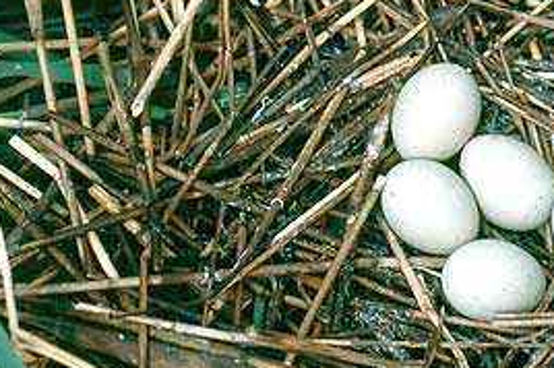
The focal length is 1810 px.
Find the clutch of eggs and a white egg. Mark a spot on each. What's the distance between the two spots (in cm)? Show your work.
Clutch of eggs: at (490, 197), depth ≈ 94.9 cm
White egg: at (493, 280), depth ≈ 90.8 cm
Gap in the image plane ≈ 4.2 cm
Depth gap = 94.9 - 90.8 = 4.1 cm
Total distance = √(gap in the image plane² + depth gap²) = √(4.2² + 4.1²) = 5.9 cm
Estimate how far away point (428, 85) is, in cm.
94.2
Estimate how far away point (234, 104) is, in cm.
96.5
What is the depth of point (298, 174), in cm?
95.2
